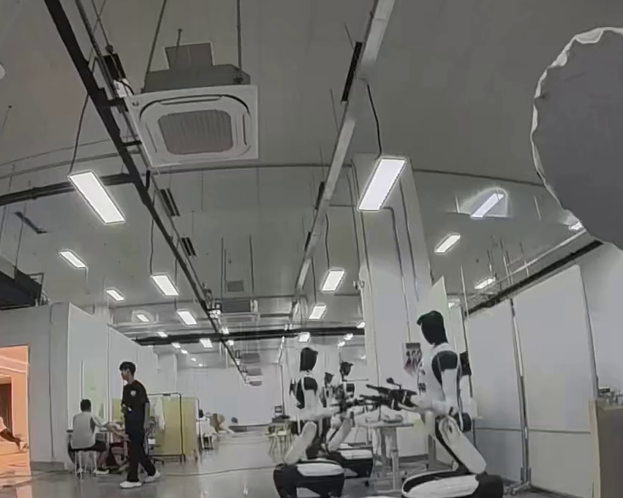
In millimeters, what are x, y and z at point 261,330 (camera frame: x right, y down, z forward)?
(-1045, 1693, 8512)

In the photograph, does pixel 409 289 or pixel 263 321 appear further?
pixel 263 321

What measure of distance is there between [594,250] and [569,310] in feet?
21.685

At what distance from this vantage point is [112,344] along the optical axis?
761.5 centimetres

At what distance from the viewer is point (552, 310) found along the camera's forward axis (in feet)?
9.944

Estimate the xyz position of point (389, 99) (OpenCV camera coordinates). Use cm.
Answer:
(115.4, -228.7, 608.6)

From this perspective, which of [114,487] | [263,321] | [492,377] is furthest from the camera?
[263,321]

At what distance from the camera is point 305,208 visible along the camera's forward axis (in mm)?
8488

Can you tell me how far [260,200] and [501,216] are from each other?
506.4 cm

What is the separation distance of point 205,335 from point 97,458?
3.250m

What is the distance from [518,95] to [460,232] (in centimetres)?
389.1

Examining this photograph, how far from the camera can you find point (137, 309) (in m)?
8.130

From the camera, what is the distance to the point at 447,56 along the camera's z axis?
5182mm

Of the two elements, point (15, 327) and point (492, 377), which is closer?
point (492, 377)

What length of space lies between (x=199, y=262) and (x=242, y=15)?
5997 millimetres

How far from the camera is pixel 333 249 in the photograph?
8.259 m

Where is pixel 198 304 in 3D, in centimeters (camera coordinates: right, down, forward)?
(-241.9, 113.5, 866.3)

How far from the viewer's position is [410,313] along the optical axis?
21.697ft

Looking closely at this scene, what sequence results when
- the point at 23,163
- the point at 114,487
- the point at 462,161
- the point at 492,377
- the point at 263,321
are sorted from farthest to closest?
the point at 263,321 > the point at 462,161 > the point at 23,163 > the point at 114,487 > the point at 492,377

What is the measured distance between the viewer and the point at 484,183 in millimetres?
8145

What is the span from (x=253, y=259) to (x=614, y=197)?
8.583 metres

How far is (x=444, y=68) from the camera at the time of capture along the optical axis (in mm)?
5397

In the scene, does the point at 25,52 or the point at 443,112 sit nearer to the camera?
the point at 25,52
